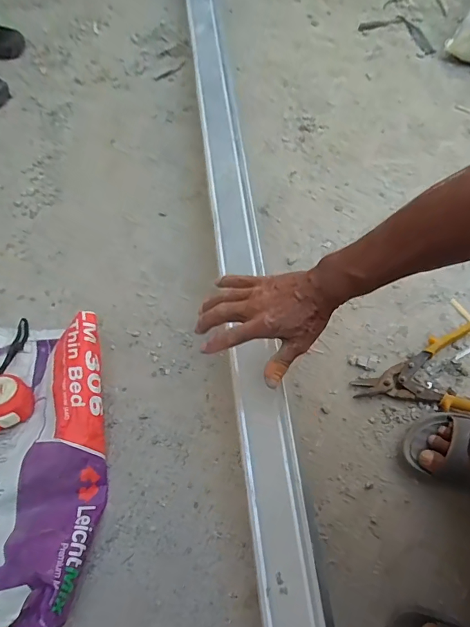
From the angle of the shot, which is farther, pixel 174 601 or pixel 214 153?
pixel 214 153

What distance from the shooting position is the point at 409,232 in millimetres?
385

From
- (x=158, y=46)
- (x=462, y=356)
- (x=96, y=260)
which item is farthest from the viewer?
(x=158, y=46)

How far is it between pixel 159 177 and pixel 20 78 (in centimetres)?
42.9

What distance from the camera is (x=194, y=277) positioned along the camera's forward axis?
749 millimetres

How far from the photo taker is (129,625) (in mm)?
429

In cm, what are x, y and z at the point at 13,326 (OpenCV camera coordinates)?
(-36.2, 3.7, 70.6)

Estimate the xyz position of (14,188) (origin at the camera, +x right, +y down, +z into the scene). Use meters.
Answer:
(-0.418, -0.214, 0.892)

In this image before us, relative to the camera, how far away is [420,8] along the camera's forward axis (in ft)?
4.072

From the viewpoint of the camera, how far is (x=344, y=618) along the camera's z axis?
0.419 metres

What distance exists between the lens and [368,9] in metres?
1.246

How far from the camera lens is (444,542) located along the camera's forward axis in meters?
0.469

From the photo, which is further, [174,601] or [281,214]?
[281,214]

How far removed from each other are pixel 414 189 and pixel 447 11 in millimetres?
670

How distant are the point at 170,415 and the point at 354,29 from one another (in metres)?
1.117

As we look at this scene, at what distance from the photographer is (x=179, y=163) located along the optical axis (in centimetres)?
93.4

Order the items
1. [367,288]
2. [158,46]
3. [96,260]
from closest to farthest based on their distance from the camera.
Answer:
[367,288], [96,260], [158,46]

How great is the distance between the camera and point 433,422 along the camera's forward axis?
546 millimetres

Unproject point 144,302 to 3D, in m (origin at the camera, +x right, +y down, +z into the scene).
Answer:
(-0.153, -0.004, 0.730)

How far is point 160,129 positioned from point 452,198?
76.5cm

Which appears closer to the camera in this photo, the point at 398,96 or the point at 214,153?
the point at 214,153

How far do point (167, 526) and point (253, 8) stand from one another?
1.280 m

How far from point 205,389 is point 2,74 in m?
0.882
